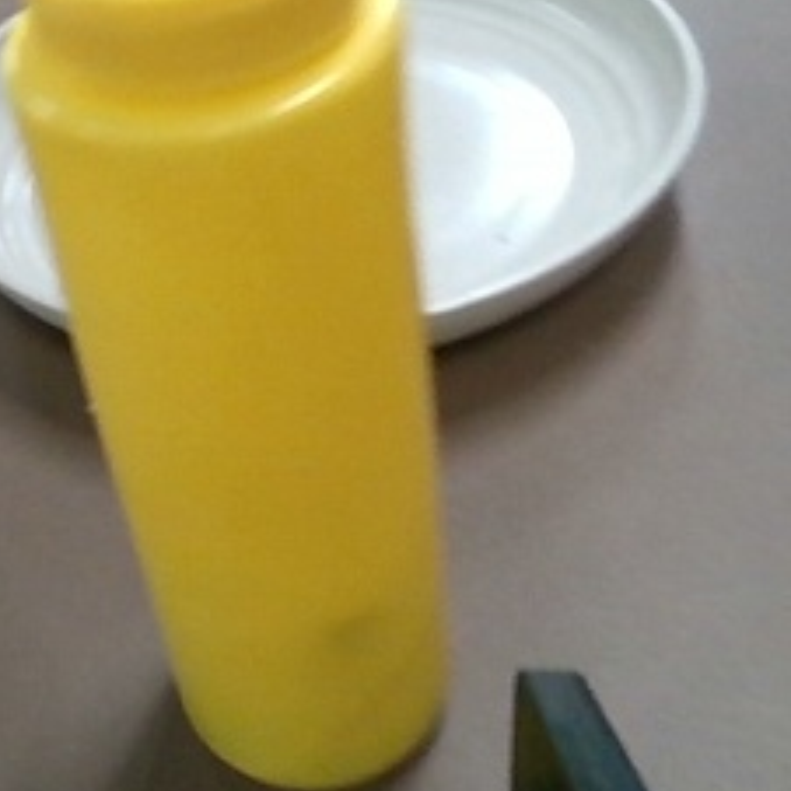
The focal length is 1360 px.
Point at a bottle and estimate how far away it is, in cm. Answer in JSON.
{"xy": [229, 306], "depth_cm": 15.6}
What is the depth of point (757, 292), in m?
0.303
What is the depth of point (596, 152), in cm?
34.0
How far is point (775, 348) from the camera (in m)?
0.289
